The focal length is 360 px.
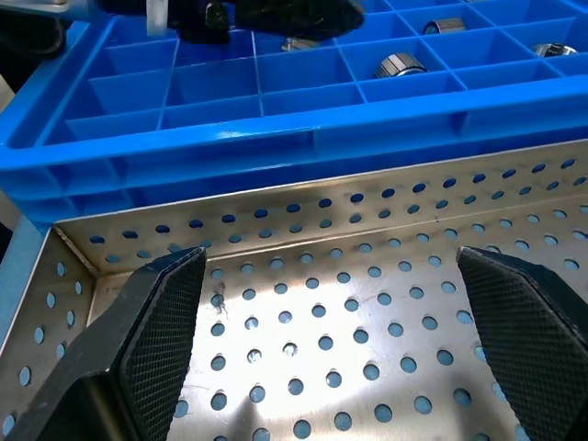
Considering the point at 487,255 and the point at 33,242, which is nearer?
the point at 487,255

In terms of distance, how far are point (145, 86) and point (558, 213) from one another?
25.9 centimetres

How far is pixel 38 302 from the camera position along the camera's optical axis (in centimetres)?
13.9

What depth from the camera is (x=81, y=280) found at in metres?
0.17

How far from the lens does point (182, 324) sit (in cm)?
8.1

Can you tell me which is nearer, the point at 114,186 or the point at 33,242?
the point at 114,186

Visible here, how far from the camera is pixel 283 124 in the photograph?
15.3 cm

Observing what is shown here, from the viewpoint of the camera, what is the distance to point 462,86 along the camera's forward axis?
0.20m

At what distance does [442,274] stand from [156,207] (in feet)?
0.44

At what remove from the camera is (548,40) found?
258 mm

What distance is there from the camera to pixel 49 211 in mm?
166

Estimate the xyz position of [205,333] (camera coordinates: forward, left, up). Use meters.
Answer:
(0.156, 0.036, -0.050)

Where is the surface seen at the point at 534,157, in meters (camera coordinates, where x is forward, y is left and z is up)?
(0.167, -0.115, 0.029)

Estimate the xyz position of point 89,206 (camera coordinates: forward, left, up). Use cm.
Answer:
(16.8, 9.4, 0.6)

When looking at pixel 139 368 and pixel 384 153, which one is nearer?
pixel 139 368

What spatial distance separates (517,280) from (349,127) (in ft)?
0.34

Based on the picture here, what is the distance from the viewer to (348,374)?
0.14 meters

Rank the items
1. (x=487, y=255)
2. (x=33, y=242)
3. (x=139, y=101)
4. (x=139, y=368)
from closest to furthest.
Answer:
(x=139, y=368) → (x=487, y=255) → (x=33, y=242) → (x=139, y=101)

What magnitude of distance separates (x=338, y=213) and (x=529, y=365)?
112 mm

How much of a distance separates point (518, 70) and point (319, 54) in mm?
126

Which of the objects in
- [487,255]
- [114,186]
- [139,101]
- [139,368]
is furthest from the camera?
[139,101]

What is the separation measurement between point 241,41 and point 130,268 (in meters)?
0.20

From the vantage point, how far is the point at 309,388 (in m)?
0.14
